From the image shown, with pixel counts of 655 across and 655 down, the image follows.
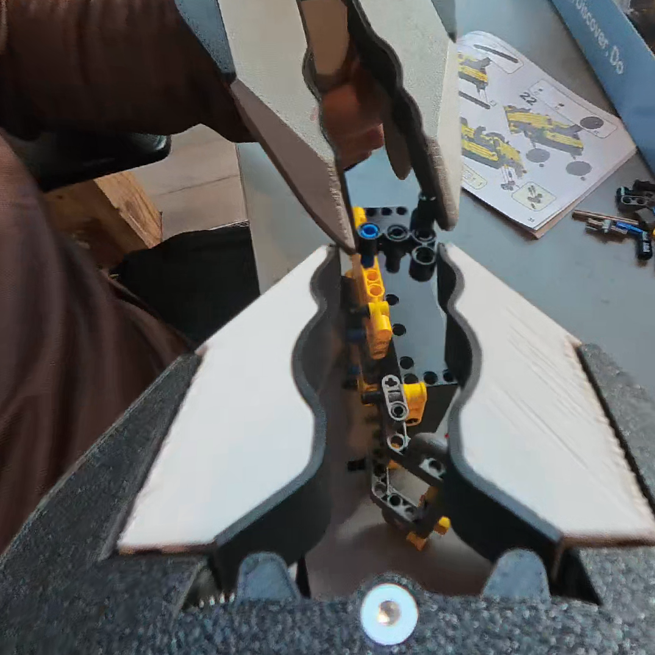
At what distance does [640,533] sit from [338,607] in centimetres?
4.0

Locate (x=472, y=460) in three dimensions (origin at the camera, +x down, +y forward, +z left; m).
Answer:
(0.020, 0.072, -0.023)

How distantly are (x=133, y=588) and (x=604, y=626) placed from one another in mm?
52

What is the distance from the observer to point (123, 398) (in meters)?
0.29

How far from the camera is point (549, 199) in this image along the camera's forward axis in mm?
296

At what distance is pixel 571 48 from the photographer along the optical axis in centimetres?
36.4

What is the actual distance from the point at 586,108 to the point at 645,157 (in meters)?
0.06

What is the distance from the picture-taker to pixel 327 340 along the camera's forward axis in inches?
4.32

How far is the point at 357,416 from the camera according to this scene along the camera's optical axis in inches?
10.18

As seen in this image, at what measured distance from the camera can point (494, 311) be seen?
102 millimetres

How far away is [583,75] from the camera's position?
1.139 ft

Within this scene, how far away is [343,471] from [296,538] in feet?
0.59

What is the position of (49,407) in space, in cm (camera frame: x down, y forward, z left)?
(3.7, 25.6, 12.7)

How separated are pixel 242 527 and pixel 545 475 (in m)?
0.04

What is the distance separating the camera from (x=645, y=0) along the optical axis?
12.13 inches

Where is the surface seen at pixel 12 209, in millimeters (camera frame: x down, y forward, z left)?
(-64, 285, 162)

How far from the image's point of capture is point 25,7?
32.5cm

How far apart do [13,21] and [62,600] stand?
0.38 metres
